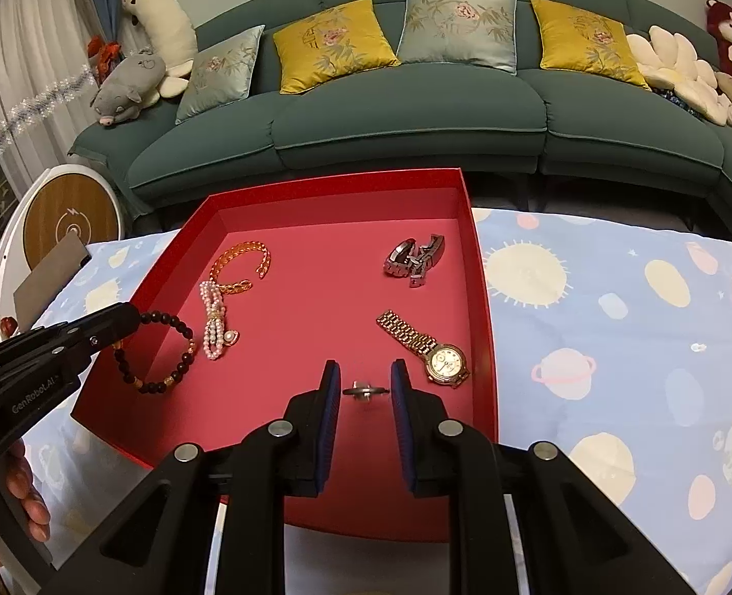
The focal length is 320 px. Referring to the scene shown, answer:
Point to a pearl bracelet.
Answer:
(215, 320)

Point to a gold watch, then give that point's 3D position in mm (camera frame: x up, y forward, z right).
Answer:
(424,346), at (-28, 173, 33)

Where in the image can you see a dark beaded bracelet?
(159, 354)

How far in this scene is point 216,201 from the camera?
275 millimetres

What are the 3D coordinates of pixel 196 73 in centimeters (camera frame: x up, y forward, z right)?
(96.7, 95.6, -74.1)

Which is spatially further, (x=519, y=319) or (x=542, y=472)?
(x=519, y=319)

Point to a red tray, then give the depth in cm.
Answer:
(321, 312), 21.6 cm

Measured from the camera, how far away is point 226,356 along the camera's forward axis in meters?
0.203

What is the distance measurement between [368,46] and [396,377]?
1123 millimetres

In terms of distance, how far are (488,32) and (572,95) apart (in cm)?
39.6

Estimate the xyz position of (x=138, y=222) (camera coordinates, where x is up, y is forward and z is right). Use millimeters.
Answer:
(356, 1216, -1118)

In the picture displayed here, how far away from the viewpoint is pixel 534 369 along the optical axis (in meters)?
0.156

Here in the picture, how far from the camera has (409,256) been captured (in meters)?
0.218

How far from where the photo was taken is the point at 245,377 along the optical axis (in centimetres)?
19.0

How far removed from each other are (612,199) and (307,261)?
1105mm

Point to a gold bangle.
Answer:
[241, 264]

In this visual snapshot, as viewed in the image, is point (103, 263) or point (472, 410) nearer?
point (472, 410)

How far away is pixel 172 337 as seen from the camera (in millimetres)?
221

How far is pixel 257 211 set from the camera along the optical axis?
28.0 centimetres

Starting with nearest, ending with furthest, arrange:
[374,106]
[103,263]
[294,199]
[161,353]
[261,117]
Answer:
[161,353] < [294,199] < [103,263] < [374,106] < [261,117]

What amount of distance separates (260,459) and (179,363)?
17.0 cm

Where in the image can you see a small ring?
(364, 392)

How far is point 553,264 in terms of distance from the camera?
201 millimetres
